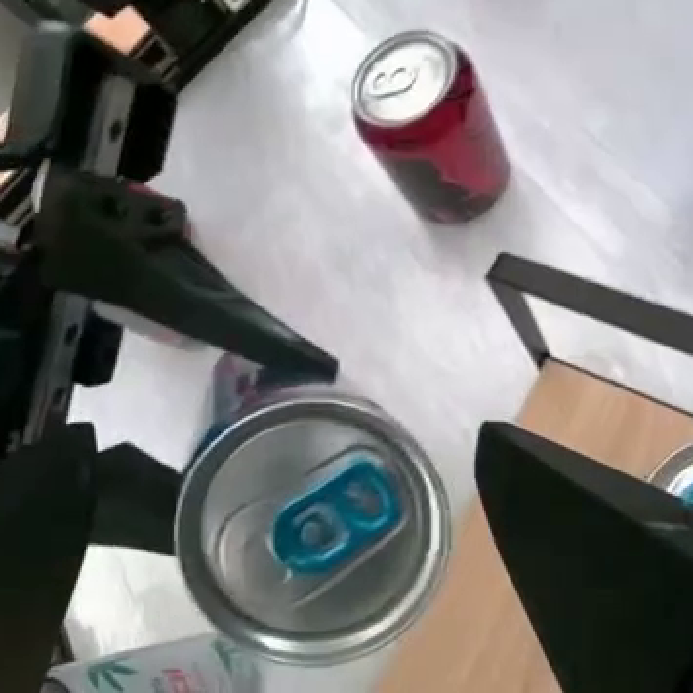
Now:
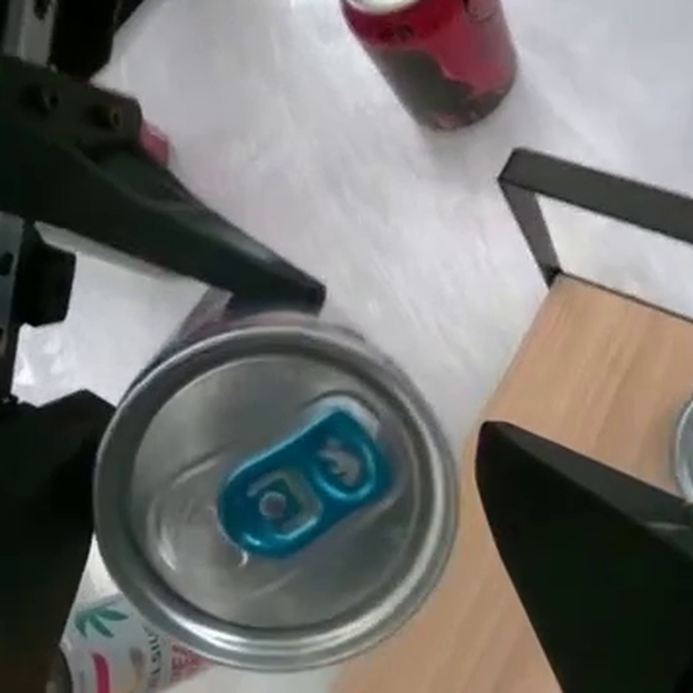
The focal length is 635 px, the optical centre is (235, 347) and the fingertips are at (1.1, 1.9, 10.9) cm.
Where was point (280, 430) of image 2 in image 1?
[317, 475]
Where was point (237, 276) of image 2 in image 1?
[272, 347]
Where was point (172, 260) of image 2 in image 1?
[221, 340]
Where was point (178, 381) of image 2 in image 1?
[242, 438]
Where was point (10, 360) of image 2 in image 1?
[66, 413]
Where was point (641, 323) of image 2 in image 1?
[621, 405]
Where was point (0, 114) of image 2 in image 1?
[83, 219]
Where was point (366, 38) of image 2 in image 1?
[374, 145]
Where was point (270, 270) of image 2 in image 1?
[296, 348]
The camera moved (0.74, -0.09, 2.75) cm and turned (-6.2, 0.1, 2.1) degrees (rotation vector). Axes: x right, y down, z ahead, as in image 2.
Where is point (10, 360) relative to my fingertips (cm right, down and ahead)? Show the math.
Same point in image 1: (66, 413)
Lens distortion: small
With the camera's turn undone = (66, 413) rotated by (6.2, -0.1, -2.1) degrees = (67, 350)
Shift in x = 67 − 10 = 57 px
Pixels from centre = 67 − 235 = -168 px
Depth = (focal length × move right − pixels from centre × move ahead) ÷ shift = (635 × 0.74 − (-168) × 2.75) ÷ 57 = (469.9 − (-462)) ÷ 57 = 931.9 ÷ 57 = 16.3 cm
Right of the camera = (x − centre x) × depth ÷ focal length = (10 − 235) × 16.3 ÷ 635 = -5.8 cm
Down from the camera = (y − centre y) × depth ÷ focal length = (360 − 347) × 16.3 ÷ 635 = 0.3 cm
From the fingertips = (right, down, depth) − fingertips = (-5.8, 0.3, 16.3) − (1.1, 1.9, 10.9) = (-6.9, -1.6, 5.4) cm
Between the fingers? no
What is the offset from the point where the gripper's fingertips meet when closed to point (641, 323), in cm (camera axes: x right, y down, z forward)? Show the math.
Same point in image 1: (621, 405)
Lens distortion: small
With the camera's turn undone = (621, 405) rotated by (6.2, -0.1, -2.1) degrees = (619, 322)
Shift in x = 619 − 641 = -22 px
Pixels from centre = 619 − 235 = 384 px
Depth = (focal length × move right − pixels from centre × move ahead) ÷ shift = (635 × 0.74 − 384 × 2.75) ÷ (-22) = (469.9 − 1056) ÷ (-22) = -586.1 ÷ (-22) = 26.6 cm
Right of the camera ≈ 17.2 cm
Down from the camera ≈ -1.0 cm
From the fingertips = (right, down, depth) − fingertips = (17.2, -1.0, 26.6) − (1.1, 1.9, 10.9) = (16.1, -2.9, 15.7) cm
Between the fingers? no
